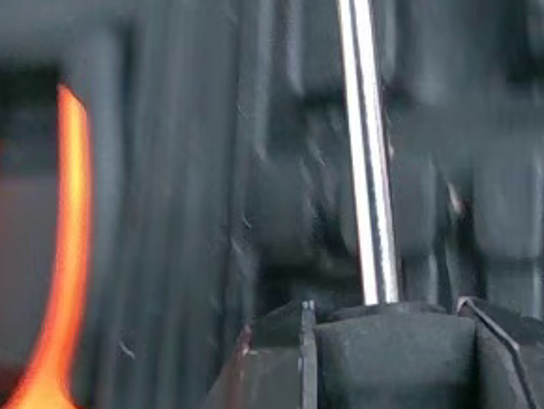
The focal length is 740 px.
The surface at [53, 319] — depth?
about 13.1 cm
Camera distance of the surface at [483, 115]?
about 12.9 cm
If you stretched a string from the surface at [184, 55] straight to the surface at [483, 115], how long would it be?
about 5.6 cm
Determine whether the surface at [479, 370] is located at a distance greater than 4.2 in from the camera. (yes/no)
no
